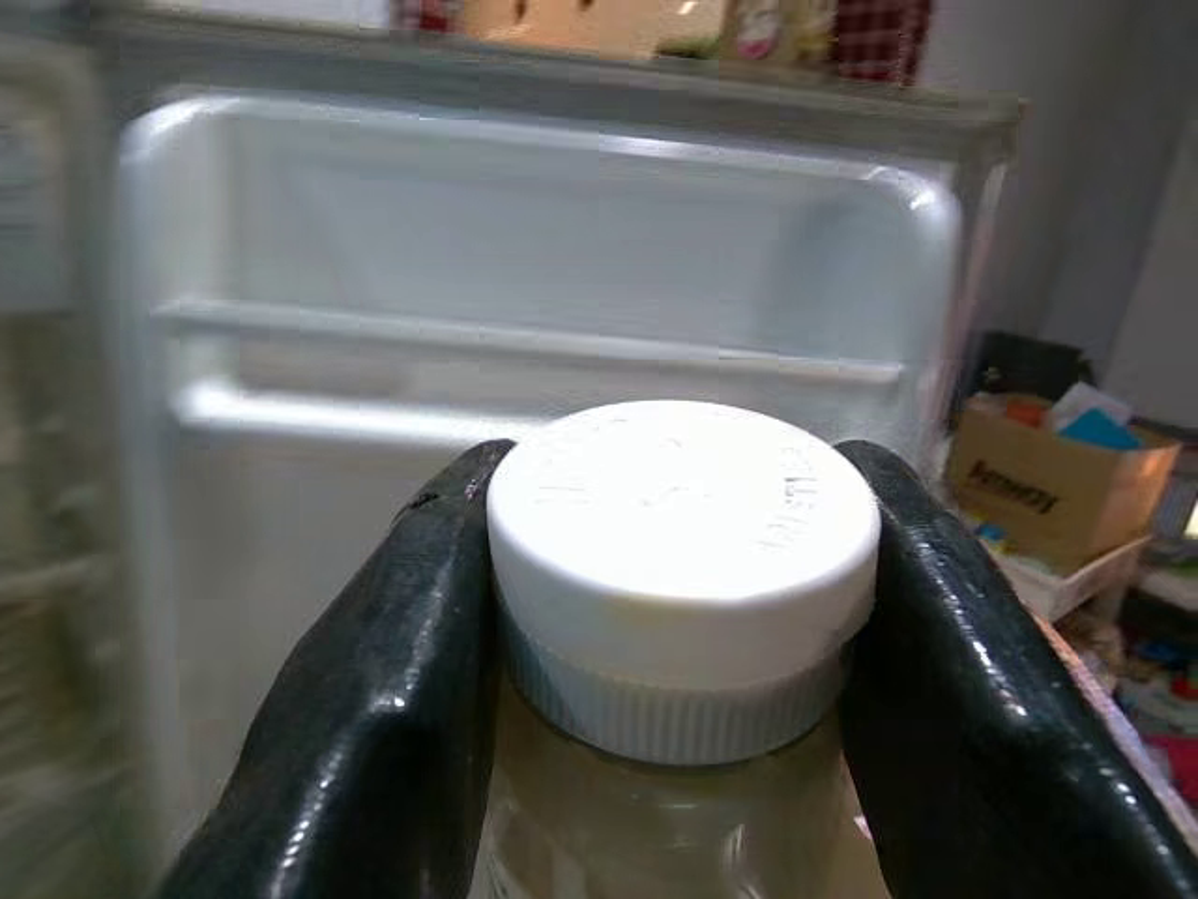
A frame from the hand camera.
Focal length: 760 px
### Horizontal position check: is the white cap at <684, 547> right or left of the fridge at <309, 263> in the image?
right

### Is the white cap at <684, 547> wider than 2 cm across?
yes

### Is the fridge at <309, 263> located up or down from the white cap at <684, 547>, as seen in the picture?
up

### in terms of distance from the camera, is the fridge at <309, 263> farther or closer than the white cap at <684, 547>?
farther

